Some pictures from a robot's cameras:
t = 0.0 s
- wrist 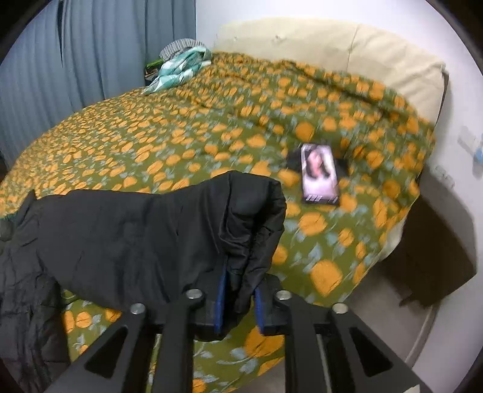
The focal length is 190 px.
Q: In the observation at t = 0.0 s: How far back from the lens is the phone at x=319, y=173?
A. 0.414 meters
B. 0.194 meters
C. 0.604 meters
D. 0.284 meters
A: A
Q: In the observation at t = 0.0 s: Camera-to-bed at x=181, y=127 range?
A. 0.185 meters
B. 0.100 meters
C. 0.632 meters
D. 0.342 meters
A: C
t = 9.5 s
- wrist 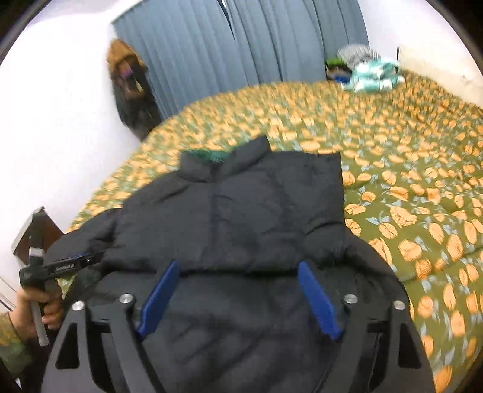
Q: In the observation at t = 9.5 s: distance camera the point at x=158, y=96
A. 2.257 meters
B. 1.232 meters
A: A
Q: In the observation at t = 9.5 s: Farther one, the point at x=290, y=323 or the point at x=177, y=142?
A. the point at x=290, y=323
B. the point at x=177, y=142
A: B
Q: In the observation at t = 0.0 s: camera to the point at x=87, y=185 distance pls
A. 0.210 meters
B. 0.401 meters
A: B
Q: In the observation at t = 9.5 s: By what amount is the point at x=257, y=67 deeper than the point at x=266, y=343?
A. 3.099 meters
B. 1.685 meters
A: B
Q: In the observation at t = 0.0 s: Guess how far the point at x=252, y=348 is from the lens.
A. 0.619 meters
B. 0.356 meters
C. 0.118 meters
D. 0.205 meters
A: D
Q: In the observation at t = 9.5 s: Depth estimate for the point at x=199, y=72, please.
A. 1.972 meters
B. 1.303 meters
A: A
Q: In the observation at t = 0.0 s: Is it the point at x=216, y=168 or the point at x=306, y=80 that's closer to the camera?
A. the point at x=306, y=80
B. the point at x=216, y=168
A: B
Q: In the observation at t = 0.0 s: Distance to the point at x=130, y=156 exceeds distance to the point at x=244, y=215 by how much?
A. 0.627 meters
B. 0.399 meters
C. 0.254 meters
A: B
